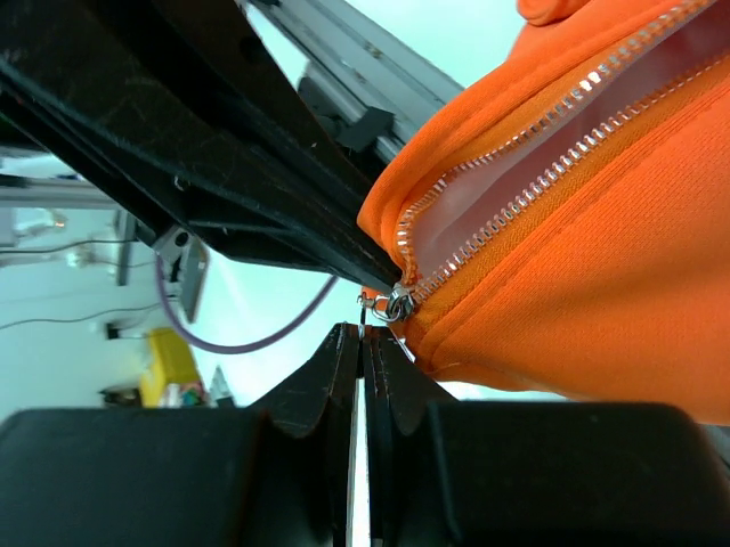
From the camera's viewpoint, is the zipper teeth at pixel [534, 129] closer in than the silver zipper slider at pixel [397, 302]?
Yes.
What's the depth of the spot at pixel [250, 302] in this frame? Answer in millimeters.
About 644 mm.
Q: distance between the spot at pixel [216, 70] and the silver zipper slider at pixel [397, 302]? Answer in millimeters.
About 82 mm.
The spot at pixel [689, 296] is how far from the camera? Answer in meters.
About 0.117 m.
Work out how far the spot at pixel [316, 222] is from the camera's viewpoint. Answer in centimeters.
About 13.2 cm.
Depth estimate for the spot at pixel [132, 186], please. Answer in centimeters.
About 15.7 cm.
